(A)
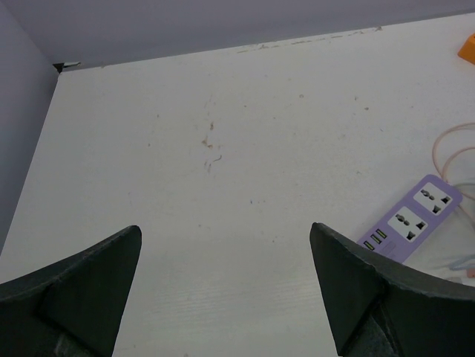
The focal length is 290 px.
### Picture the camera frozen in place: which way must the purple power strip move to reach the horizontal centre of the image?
left

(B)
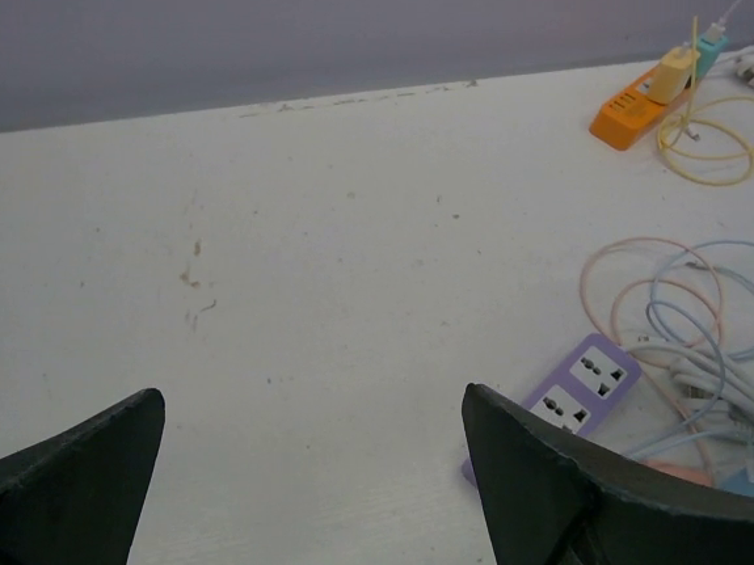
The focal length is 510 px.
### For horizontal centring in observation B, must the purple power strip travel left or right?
left

